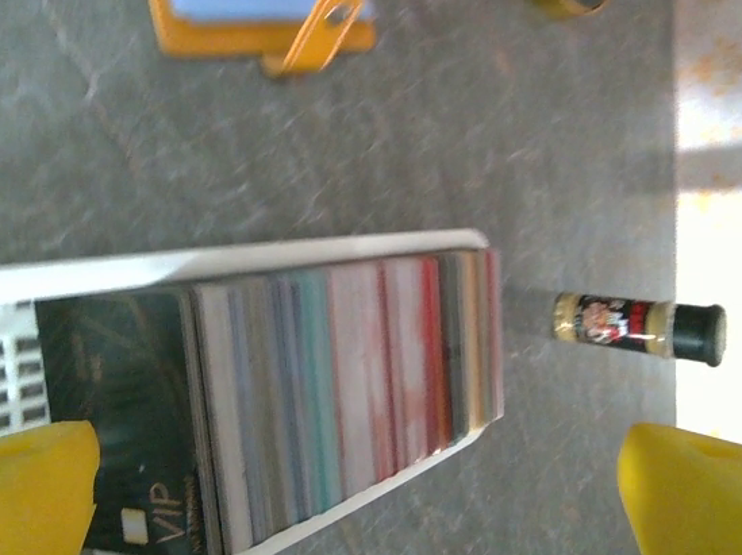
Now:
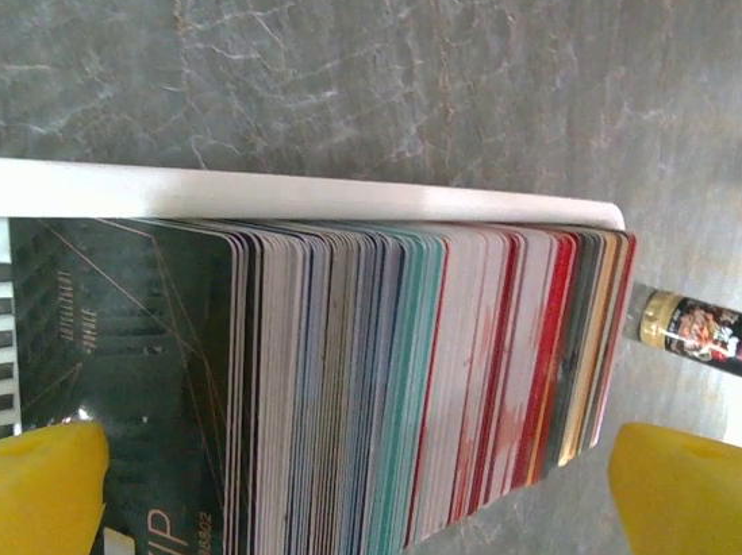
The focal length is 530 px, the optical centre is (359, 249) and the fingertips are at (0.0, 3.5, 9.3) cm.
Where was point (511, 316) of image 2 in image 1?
[393, 321]
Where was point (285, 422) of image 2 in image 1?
[232, 407]
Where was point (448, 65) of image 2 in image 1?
[330, 151]
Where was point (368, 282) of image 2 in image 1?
[274, 309]
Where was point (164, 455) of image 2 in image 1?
[155, 444]
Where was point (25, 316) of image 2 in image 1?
[51, 368]
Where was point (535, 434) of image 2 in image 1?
[438, 408]
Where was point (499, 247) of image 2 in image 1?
[371, 274]
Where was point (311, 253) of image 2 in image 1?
[232, 295]
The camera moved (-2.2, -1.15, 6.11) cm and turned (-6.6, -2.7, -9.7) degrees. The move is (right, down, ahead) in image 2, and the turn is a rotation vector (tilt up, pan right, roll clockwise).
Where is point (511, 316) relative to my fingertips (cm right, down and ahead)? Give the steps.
Same point in image 1: (393, 321)
Lens distortion: small
With the camera's turn undone = (393, 321) rotated by (6.6, 2.7, 9.7) degrees = (410, 267)
Shift in x = 410 - 511 = -101 px
Pixels from centre = 410 - 359 = 51 px
Depth = (focal length * move right - pixels from centre * move ahead) / shift = (530 * (-2.2) - 51 * 6.11) / (-101) = (-1166 - 311.61) / (-101) = -1477.61 / (-101) = 14.6 cm
Right of the camera = (x - centre x) * depth / focal length = (511 - 359) * 14.6 / 530 = 4.2 cm
Down from the camera = (y - centre y) * depth / focal length = (316 - 249) * 14.6 / 530 = 1.8 cm
Offset = (right, down, depth) - fingertips = (4.2, 1.8, 14.6) - (0.0, 3.5, 9.3) = (4.2, -1.7, 5.3) cm
Is that point where the fingertips would close? no
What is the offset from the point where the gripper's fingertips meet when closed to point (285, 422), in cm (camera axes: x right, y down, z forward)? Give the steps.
Same point in image 1: (232, 407)
Lens distortion: small
With the camera's turn undone = (232, 407) rotated by (6.6, 2.7, 9.7) degrees = (242, 321)
Shift in y = 321 - 422 = -101 px
Pixels from centre = 321 - 249 = 72 px
Depth = (focal length * move down - pixels from centre * move ahead) / shift = (530 * (-1.15) - 72 * 6.11) / (-101) = (-609.5 - 439.92) / (-101) = -1049.42 / (-101) = 10.4 cm
Right of the camera = (x - centre x) * depth / focal length = (285 - 359) * 10.4 / 530 = -1.5 cm
Down from the camera = (y - centre y) * depth / focal length = (422 - 249) * 10.4 / 530 = 3.4 cm
Offset = (right, down, depth) - fingertips = (-1.5, 3.4, 10.4) - (0.0, 3.5, 9.3) = (-1.5, -0.1, 1.1) cm
Is that point where the fingertips would close? maybe
